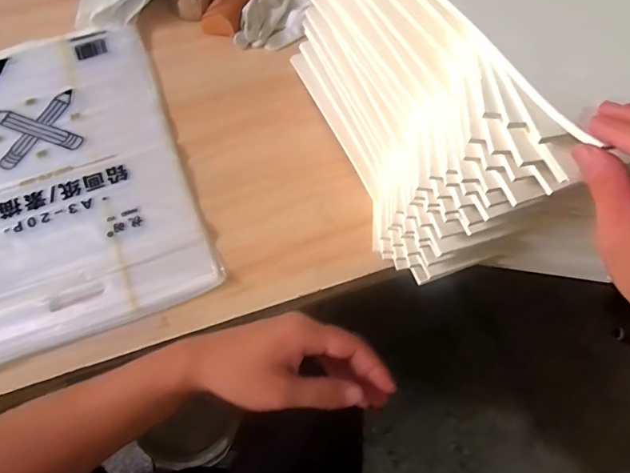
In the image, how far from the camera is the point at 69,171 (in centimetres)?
56.8

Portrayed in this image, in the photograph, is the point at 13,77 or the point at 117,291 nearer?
the point at 117,291

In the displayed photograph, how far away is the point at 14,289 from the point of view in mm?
491

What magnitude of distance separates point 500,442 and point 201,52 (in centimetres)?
109.9

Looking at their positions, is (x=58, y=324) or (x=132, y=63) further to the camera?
(x=132, y=63)

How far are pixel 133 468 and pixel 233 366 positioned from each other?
39.85 inches

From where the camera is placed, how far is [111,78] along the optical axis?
652 mm

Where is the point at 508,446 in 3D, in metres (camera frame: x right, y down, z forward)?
(0.461, 0.507, 1.160)

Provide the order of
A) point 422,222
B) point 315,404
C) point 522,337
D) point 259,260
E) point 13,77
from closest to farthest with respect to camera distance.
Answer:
point 315,404, point 422,222, point 259,260, point 13,77, point 522,337

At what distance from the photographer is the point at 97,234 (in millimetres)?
533

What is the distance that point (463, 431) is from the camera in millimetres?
1184

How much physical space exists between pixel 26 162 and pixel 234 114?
0.293 metres

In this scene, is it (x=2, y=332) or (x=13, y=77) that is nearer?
(x=2, y=332)

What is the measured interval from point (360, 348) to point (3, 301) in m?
0.414

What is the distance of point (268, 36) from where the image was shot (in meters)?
0.712

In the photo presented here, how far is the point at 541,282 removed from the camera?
1206 millimetres

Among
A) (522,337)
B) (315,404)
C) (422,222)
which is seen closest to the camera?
(315,404)

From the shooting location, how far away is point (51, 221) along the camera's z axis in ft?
1.763

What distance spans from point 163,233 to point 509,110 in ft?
1.310

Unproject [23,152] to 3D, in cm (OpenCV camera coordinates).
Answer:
(-39.7, -11.4, 57.6)

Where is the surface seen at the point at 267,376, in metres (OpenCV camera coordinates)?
(-0.034, 0.098, 0.316)

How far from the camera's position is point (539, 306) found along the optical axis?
47.08 inches

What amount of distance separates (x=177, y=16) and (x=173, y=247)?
43.5cm
